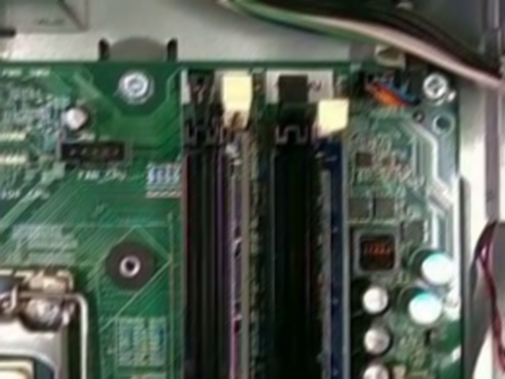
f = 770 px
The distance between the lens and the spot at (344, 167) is 0.17 m.
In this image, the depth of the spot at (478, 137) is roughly 0.20 m.
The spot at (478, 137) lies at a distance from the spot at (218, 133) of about 0.07 m.
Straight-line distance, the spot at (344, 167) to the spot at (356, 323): 0.04 m.
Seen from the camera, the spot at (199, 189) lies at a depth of 0.17 m.
